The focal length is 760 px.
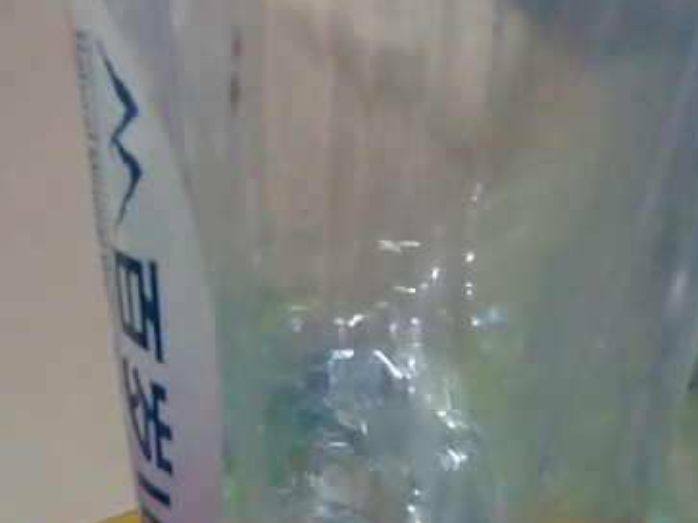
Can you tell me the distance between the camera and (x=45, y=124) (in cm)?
53.4

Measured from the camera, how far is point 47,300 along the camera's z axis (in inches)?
18.41

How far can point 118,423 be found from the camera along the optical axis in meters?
0.441

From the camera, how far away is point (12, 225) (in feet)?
1.599

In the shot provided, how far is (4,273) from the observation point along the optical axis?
1.540 feet

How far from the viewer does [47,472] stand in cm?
41.7

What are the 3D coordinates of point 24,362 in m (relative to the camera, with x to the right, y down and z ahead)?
(-0.192, 0.060, 0.444)

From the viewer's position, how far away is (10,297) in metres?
0.463

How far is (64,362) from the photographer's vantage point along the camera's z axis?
45.1 cm
